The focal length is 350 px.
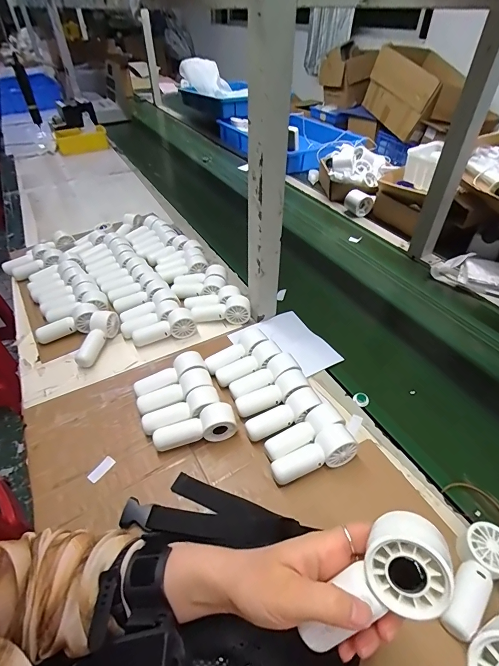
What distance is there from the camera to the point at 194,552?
280mm

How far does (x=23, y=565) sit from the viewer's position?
29.4 centimetres

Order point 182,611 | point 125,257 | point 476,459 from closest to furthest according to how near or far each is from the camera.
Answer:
point 182,611 < point 476,459 < point 125,257

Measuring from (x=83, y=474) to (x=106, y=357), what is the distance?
20.4 cm

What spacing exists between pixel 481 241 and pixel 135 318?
773mm

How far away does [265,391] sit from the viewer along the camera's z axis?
0.51m

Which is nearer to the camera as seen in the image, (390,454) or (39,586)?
(39,586)

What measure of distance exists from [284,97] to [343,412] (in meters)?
0.43

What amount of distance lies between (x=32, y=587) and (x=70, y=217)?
43.55 inches

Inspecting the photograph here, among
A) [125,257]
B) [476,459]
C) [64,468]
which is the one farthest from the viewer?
[125,257]

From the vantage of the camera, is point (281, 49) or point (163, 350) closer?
point (281, 49)

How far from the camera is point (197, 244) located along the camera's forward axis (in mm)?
795

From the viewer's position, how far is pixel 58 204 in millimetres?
1123

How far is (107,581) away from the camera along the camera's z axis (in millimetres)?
278

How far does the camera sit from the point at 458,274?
763mm

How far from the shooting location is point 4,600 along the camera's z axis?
26.5 centimetres

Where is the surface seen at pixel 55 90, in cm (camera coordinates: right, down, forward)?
(-101.7, -127.5, 184.5)

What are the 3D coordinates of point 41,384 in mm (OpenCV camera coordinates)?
(-330, 81, 557)

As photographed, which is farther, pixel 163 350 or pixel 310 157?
pixel 310 157

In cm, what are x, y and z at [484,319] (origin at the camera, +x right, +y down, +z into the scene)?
(47.9, -2.8, 71.5)

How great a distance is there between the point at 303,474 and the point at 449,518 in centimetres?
17.4

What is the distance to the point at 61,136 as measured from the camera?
4.497ft

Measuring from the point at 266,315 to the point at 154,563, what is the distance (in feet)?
1.49
